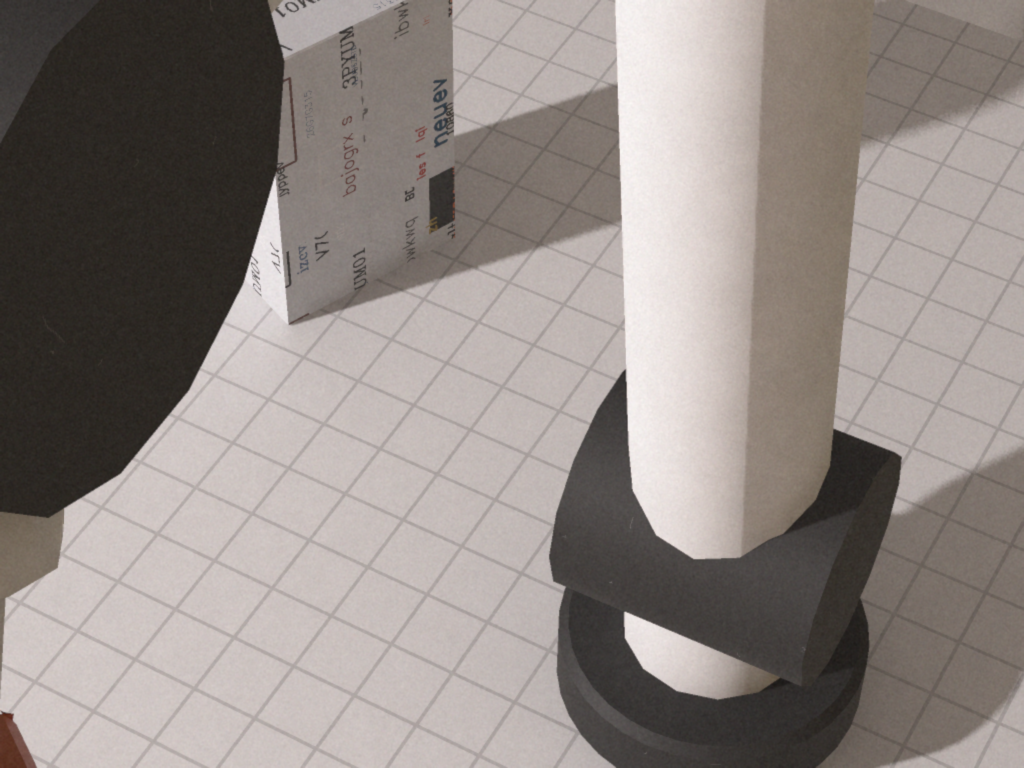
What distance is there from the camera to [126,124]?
1.216ft

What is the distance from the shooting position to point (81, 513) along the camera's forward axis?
105.7 centimetres

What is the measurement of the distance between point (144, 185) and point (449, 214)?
77.3 centimetres

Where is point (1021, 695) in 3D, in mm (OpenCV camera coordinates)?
(207, 126, 1000)

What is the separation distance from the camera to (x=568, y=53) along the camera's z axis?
4.122 feet

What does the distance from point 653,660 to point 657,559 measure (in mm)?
77

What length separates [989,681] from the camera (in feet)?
3.294

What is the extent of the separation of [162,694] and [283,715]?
0.166 feet

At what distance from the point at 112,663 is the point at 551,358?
0.247 m

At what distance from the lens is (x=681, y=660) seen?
94.2 centimetres

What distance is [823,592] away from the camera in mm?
872

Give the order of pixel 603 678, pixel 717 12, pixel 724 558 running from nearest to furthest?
pixel 717 12
pixel 724 558
pixel 603 678

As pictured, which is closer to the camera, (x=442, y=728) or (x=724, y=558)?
(x=724, y=558)

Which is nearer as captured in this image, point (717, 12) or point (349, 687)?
point (717, 12)

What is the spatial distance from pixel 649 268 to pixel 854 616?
0.272m

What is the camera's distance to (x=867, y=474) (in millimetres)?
885

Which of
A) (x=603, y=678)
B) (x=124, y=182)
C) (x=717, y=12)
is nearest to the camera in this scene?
(x=124, y=182)

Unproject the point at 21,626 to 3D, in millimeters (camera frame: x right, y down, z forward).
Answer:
(-203, 100, 1018)

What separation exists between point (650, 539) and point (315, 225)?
27.7 centimetres

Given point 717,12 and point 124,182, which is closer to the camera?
point 124,182

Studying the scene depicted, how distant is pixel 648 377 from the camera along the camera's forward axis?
0.813 meters

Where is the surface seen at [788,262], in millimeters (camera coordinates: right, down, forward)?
(83, -37, 742)

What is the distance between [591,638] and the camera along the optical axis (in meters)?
0.974
